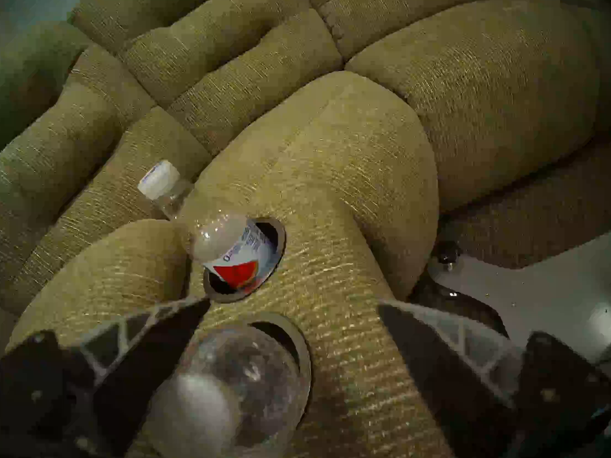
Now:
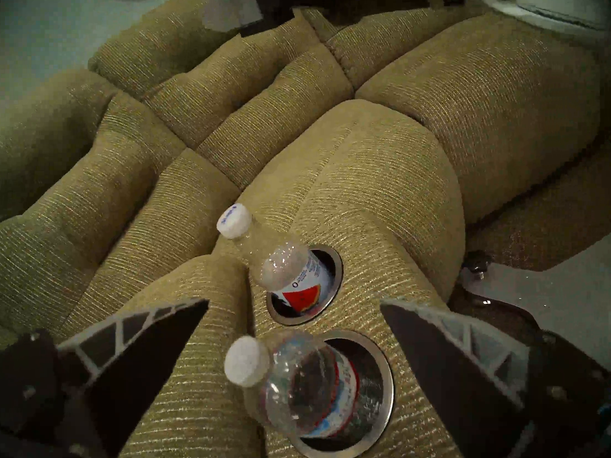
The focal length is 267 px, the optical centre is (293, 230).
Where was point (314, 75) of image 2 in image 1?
[302, 40]
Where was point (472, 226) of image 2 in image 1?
[447, 215]
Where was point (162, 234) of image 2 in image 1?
[119, 196]
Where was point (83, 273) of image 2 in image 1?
[34, 231]
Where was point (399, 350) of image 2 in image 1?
[325, 343]
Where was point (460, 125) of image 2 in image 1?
[445, 106]
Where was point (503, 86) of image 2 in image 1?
[496, 70]
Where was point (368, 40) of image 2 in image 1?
[362, 11]
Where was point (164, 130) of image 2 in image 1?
[135, 86]
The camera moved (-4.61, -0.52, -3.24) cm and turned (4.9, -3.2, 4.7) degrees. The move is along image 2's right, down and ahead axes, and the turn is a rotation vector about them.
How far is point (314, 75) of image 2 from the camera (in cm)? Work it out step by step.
Same point in image 1: (302, 40)
Lens distortion: too large to triangulate
Estimated depth ≈ 89.5 cm
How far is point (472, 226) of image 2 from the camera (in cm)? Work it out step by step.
Same point in image 1: (447, 215)
Lens distortion: too large to triangulate
Estimated depth ≈ 77.8 cm
